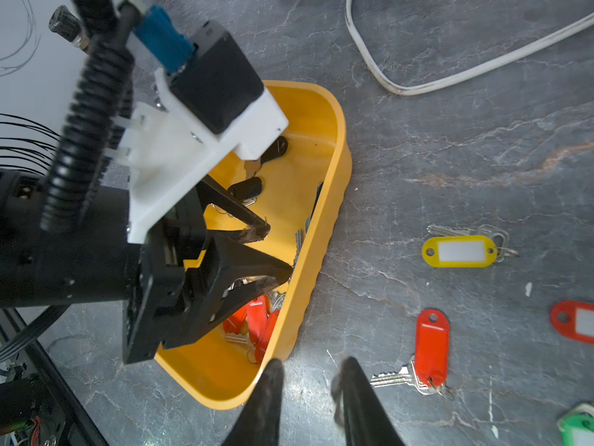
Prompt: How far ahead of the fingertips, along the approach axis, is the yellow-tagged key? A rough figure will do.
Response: Approx. 9 cm.

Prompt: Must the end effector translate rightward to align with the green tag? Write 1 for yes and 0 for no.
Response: 1

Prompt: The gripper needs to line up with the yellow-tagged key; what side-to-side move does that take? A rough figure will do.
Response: It comes to 12 cm to the right.

